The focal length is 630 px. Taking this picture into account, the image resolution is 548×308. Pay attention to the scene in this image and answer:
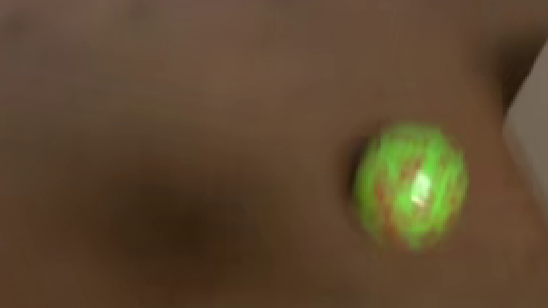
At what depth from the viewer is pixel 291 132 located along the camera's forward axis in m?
0.432

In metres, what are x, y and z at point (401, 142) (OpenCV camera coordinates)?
(0.074, -0.007, 0.355)

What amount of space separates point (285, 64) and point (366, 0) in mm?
93

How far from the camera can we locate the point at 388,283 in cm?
37.6

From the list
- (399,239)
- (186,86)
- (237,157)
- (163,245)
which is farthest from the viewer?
(186,86)

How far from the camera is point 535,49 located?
18.83 inches

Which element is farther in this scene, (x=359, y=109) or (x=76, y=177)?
(x=359, y=109)

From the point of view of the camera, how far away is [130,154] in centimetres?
42.0

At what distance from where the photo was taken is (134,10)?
0.483 m

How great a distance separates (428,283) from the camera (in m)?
0.376

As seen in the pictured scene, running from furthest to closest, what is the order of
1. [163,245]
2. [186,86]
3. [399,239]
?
1. [186,86]
2. [163,245]
3. [399,239]

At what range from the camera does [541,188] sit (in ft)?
1.313

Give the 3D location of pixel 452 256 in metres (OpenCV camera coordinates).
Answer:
(0.113, 0.065, 0.386)

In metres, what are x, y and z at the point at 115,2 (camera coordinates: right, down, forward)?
(-0.112, -0.109, 0.487)

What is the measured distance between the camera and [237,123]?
43.5 centimetres

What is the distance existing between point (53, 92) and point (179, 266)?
5.97 inches

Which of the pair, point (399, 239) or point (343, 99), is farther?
point (343, 99)

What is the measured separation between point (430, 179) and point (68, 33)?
0.279 m

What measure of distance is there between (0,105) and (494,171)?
0.328 meters

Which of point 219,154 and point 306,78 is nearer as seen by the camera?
point 219,154

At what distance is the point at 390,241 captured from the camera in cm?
36.0

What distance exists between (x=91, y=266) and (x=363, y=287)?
0.516ft

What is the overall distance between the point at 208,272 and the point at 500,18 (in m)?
0.308
